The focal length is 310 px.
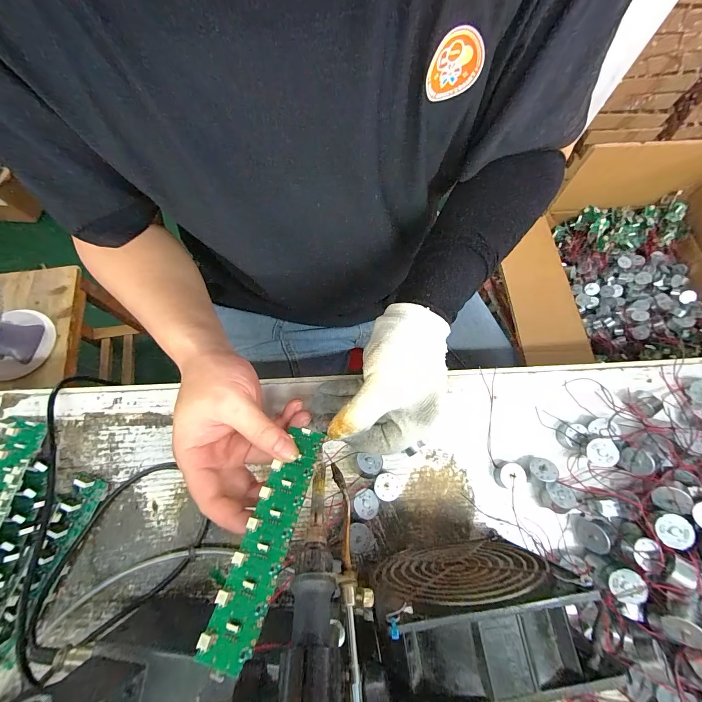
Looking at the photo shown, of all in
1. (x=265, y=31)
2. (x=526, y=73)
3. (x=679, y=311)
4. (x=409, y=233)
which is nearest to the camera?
(x=265, y=31)

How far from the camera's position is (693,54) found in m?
0.87

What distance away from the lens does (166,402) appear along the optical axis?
1.015ft

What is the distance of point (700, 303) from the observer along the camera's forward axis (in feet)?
1.82

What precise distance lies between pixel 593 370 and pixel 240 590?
0.37 metres

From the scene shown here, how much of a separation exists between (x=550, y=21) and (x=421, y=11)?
0.09 m

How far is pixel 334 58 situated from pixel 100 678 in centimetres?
39.3

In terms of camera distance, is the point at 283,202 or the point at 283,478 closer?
the point at 283,478

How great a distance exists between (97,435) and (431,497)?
31.9 centimetres

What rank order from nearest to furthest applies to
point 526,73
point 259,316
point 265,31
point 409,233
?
point 265,31 < point 526,73 < point 409,233 < point 259,316

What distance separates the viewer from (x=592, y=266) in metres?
0.59

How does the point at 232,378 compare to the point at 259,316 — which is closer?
the point at 232,378

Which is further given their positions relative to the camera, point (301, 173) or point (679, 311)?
point (679, 311)

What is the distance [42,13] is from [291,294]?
252 millimetres

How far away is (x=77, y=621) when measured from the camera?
25.5 centimetres

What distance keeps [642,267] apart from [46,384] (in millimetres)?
1146

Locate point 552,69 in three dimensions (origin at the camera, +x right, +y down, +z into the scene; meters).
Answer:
(0.140, -0.195, 0.217)

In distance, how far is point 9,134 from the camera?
22.2cm

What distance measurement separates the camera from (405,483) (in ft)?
0.96

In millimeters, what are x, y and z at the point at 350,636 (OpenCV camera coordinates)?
(0, 139, 153)

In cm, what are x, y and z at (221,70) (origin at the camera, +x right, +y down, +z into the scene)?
(-7.7, -16.7, 18.8)

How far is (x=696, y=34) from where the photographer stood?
2.742ft

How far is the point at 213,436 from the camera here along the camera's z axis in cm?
22.9
